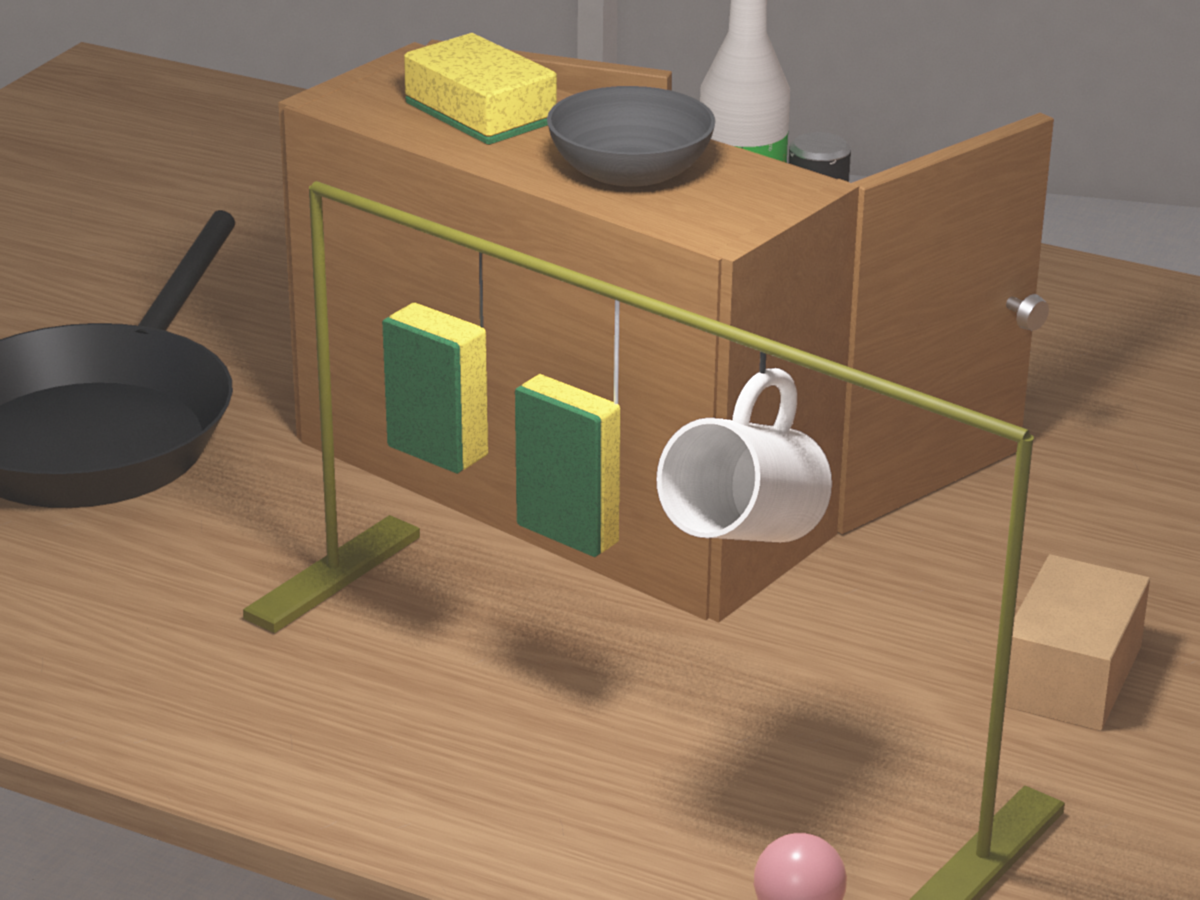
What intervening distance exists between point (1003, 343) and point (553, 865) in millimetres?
607

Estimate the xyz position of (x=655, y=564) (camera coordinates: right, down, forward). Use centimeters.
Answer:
(4.0, 8.2, 196.4)

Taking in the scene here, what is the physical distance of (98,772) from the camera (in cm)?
179.5

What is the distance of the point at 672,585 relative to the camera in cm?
196.2

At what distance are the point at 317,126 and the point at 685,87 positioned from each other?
2.41 metres

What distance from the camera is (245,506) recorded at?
2082 mm

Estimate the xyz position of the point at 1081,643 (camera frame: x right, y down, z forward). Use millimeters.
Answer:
(323, 130, 1830)

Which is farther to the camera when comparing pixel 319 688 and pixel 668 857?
pixel 319 688

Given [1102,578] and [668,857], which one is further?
[1102,578]

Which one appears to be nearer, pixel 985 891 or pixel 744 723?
pixel 985 891

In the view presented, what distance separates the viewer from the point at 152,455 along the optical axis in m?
2.14

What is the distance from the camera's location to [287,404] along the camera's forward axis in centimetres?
221.7

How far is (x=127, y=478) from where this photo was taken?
2.06m

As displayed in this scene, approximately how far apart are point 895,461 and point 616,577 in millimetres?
235

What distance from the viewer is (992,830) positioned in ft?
5.69

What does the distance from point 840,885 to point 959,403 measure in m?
0.54

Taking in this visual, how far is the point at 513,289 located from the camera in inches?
76.46

